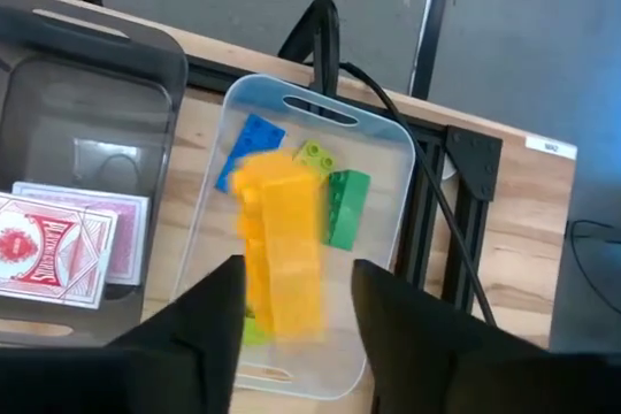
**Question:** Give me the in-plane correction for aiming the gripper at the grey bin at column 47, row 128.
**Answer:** Left: 0.175 metres and up: 0.014 metres

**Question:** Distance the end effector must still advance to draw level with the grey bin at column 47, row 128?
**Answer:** 0.187 metres

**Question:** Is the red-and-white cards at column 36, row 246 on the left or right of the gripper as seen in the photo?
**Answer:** Left

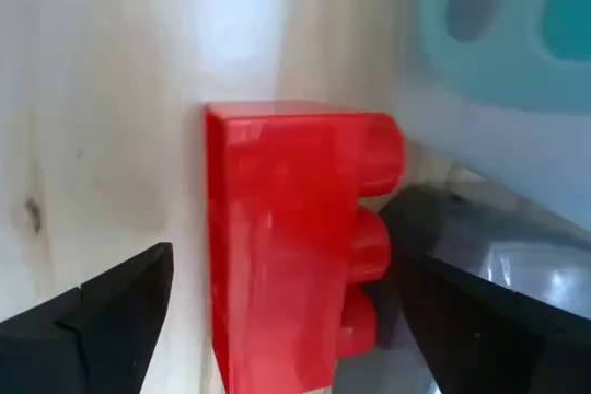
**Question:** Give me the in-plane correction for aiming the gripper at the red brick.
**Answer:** Left: 0.002 metres and up: 0.013 metres

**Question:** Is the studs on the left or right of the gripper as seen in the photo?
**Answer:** Right

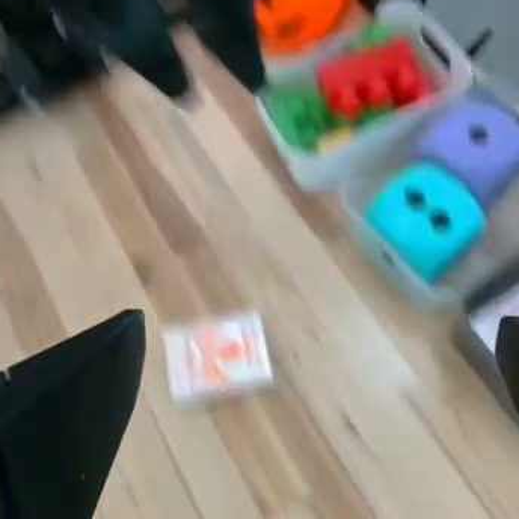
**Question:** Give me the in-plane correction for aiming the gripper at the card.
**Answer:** Left: 0.063 metres and down: 0.188 metres

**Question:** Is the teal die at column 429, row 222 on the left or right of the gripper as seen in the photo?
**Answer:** Right

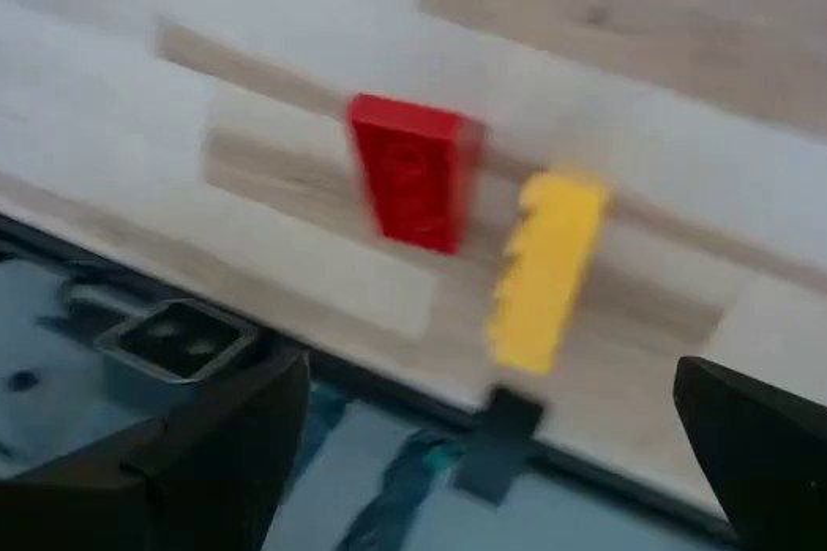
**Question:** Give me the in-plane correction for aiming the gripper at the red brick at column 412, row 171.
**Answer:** Left: 0.021 metres and up: 0.034 metres

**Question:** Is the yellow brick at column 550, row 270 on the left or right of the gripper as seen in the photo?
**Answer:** Right

